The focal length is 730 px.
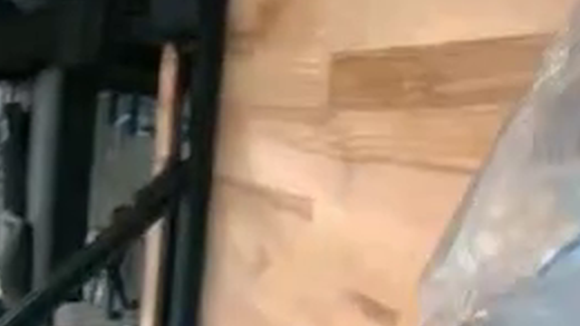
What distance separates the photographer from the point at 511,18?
0.313 meters

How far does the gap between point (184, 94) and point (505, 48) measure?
0.387 m

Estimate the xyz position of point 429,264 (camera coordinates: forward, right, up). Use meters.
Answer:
(0.340, 0.066, -0.048)

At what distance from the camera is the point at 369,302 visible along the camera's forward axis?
0.392 m

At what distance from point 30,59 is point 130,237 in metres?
0.153

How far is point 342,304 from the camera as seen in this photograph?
41.7cm

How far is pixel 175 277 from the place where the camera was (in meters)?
0.629

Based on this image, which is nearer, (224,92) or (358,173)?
(358,173)

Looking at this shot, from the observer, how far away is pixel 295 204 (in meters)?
0.485

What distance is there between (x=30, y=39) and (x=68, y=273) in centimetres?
17.5

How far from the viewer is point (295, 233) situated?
0.481 metres

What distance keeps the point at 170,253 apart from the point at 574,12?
43.5 cm

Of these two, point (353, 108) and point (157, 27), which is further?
point (157, 27)

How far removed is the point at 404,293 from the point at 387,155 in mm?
76

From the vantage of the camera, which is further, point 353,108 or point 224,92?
point 224,92

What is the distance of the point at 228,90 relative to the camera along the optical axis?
621 mm

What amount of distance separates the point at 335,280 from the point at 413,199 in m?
0.090

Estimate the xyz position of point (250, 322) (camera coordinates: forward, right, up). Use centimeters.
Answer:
(53.3, -2.9, -11.9)

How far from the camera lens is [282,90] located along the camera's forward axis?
52.1cm

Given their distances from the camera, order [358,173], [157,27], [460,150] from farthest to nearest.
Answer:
[157,27] > [358,173] > [460,150]

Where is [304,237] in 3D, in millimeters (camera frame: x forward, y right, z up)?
(470, 10, -49)

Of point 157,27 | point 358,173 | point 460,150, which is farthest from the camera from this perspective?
point 157,27

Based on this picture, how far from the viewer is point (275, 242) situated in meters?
0.509
